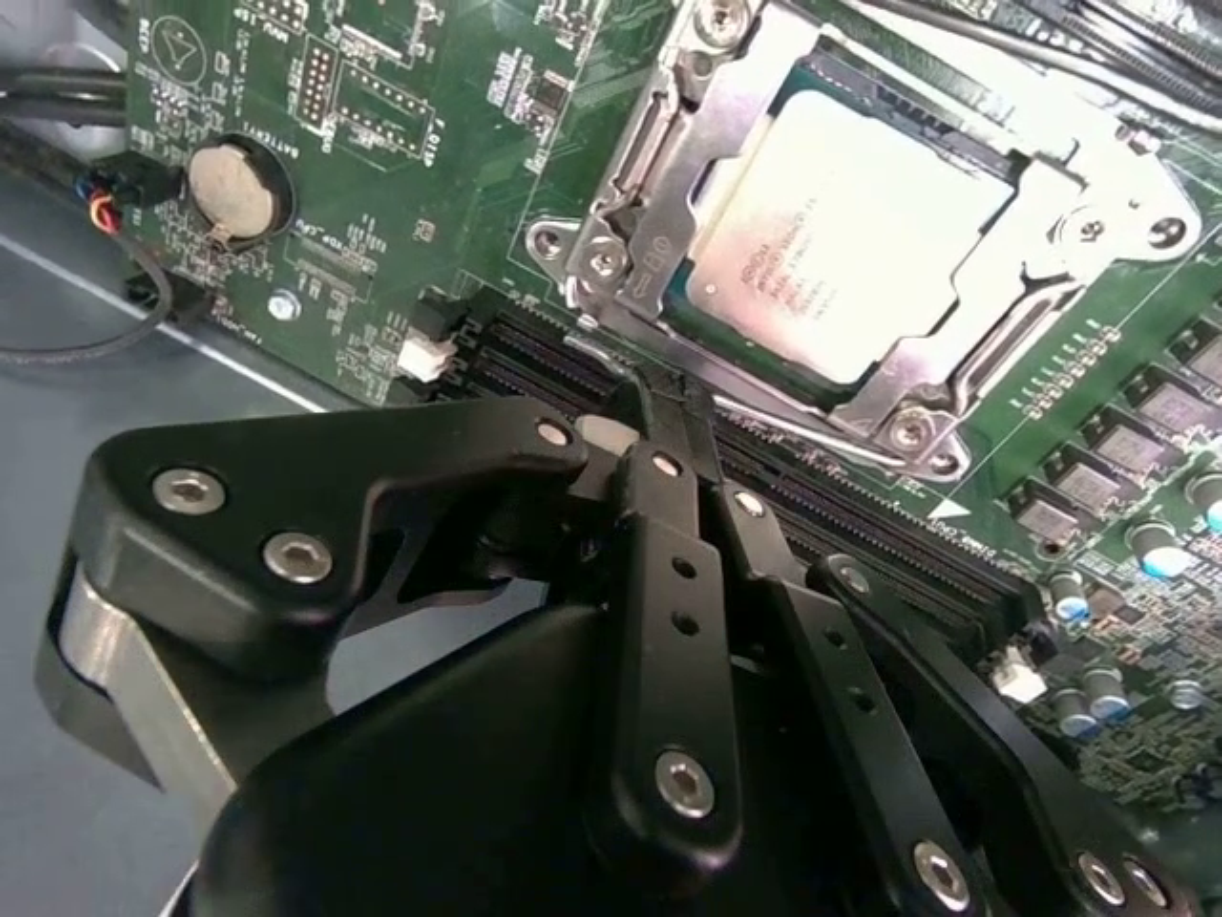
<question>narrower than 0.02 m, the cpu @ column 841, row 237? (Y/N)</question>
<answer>N</answer>
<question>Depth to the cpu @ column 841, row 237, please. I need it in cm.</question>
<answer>13 cm</answer>
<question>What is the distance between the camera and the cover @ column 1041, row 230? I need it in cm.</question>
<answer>12 cm</answer>
